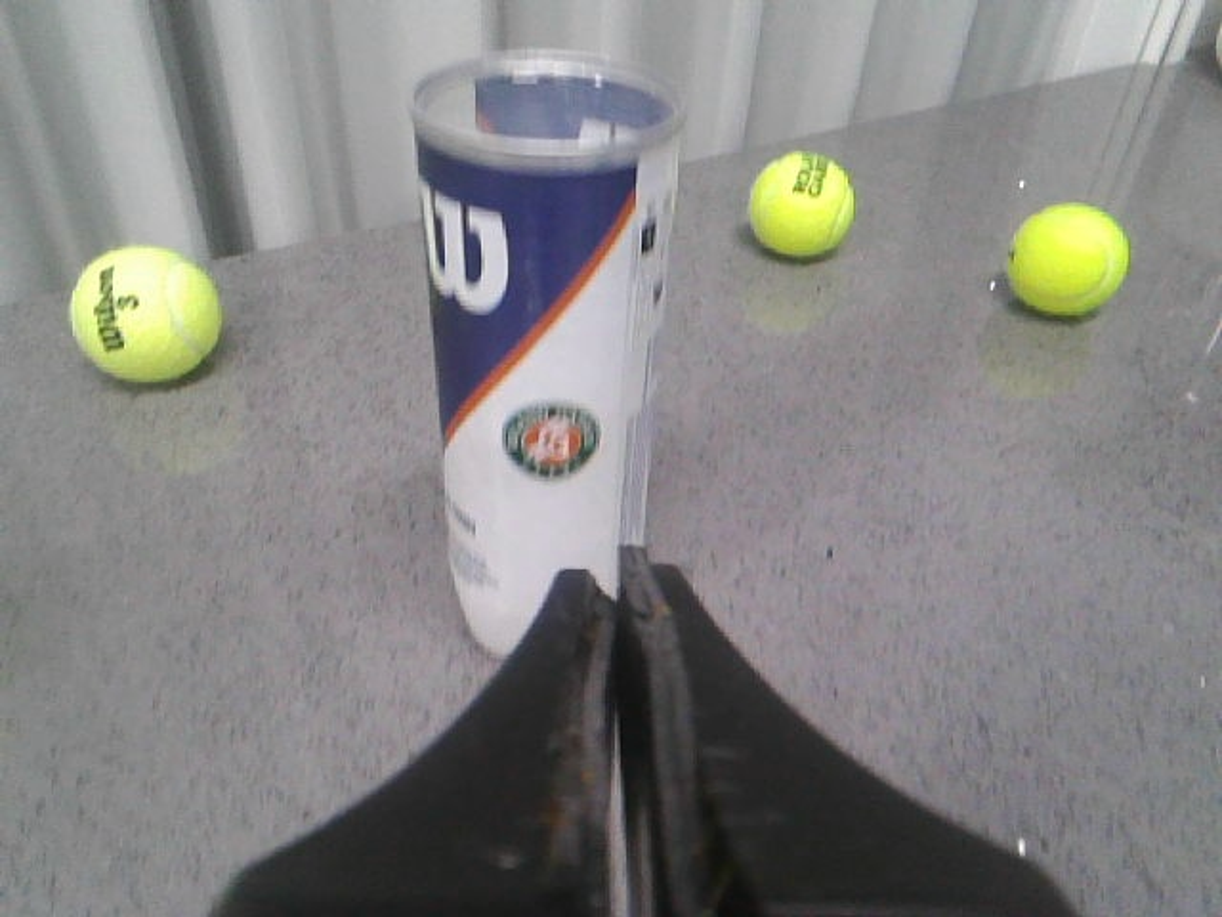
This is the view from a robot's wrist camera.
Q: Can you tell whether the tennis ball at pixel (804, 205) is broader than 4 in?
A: nope
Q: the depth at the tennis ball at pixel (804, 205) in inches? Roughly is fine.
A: about 23 in
